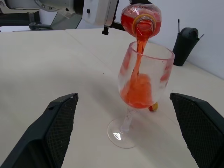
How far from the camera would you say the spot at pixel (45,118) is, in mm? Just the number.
66
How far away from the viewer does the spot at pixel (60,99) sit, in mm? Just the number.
85
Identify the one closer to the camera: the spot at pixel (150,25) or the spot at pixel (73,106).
spot at pixel (73,106)
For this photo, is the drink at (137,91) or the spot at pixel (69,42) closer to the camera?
drink at (137,91)
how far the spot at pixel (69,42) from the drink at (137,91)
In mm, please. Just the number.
471
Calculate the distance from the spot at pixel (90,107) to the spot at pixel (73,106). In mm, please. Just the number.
221
